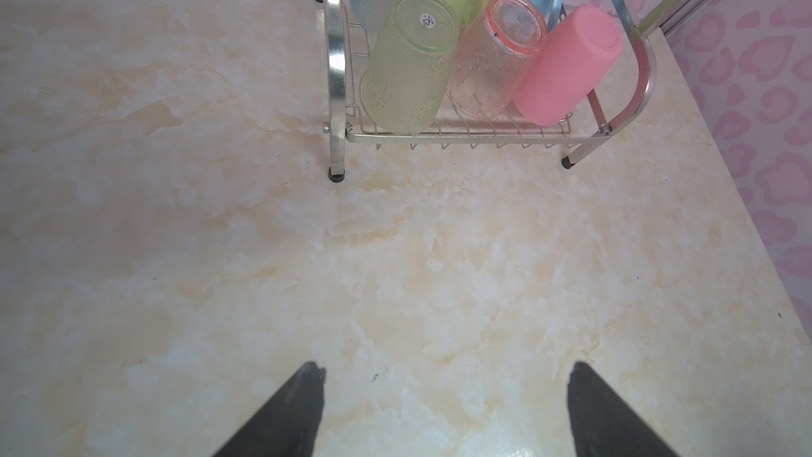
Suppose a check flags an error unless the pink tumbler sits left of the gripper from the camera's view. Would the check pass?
no
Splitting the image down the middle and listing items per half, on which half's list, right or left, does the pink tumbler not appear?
left
